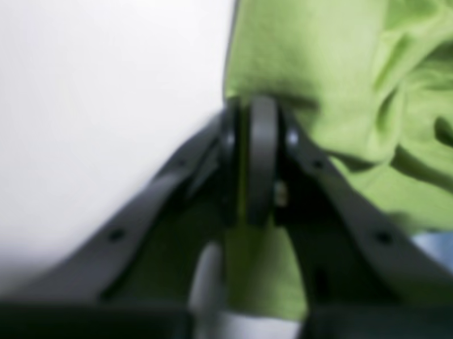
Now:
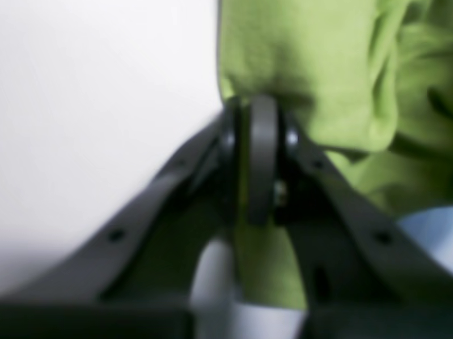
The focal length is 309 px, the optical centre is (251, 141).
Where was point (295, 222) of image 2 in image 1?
on the gripper
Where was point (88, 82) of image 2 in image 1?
[161, 89]
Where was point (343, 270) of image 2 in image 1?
on the gripper
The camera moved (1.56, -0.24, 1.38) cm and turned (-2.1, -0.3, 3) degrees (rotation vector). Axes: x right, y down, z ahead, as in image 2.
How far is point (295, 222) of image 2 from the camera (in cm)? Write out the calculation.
Same point in image 1: it moves with the camera, so can't triangulate
Depth by eye ~ 9.0 cm
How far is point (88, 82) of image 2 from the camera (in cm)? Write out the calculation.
Same point in image 1: (161, 89)
Lens distortion: small
Without the rotation = (161, 89) rotated by (2.1, 0.3, -3) degrees = (159, 82)
Disparity in x = 159 - 88 = 71 px
Pixels from centre = 159 - 251 = -92 px
Depth = (focal length * move right - pixels from centre * move ahead) / disparity = (309 * 1.56 - (-92) * 1.38) / 71 = (482.04 - (-126.96)) / 71 = 609 / 71 = 8.6 cm
